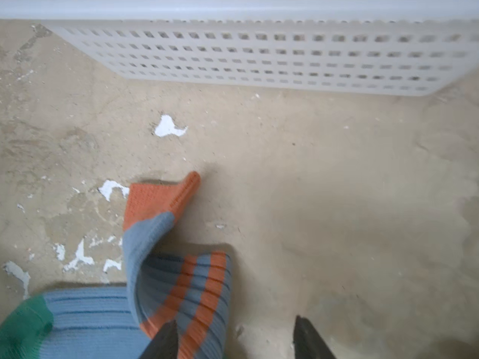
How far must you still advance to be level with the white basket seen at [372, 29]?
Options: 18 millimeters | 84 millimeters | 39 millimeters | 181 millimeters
84 millimeters
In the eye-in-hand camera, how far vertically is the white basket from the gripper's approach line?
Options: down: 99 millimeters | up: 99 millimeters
up: 99 millimeters
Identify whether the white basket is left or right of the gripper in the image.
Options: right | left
right
